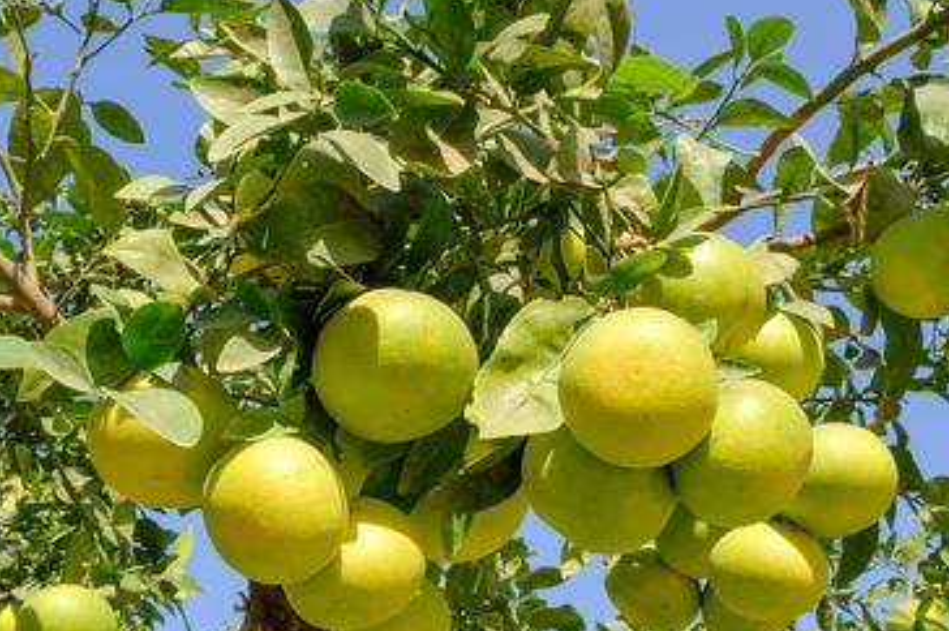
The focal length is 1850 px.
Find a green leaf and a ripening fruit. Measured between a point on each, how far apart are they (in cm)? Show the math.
Green leaf: pixel (316, 228), depth ≈ 127.4 cm
Ripening fruit: pixel (394, 366), depth ≈ 121.9 cm
Offset across the image ≈ 11.1 cm
Depth offset = 127.4 - 121.9 = 5.5 cm
Total distance = sqrt(offset across the image^2 + depth offset^2) = sqrt(11.1^2 + 5.5^2) = 12.4 cm
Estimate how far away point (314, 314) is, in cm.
130.8
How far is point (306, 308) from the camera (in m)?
1.309
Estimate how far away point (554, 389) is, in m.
1.212
